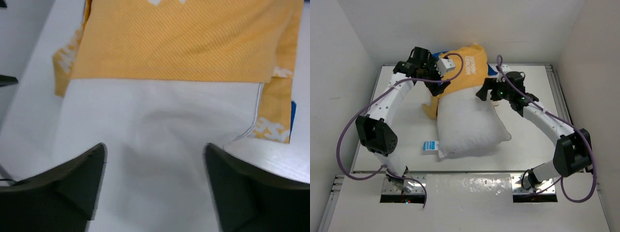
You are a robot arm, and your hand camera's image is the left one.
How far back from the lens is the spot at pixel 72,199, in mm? Roughly 91mm
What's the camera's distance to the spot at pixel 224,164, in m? Roughly 0.106m
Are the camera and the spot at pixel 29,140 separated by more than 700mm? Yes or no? No
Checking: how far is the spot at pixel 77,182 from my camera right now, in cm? Roughly 9.6cm
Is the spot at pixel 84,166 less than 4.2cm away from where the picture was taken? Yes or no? No
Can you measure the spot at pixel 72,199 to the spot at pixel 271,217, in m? Roughly 0.084m
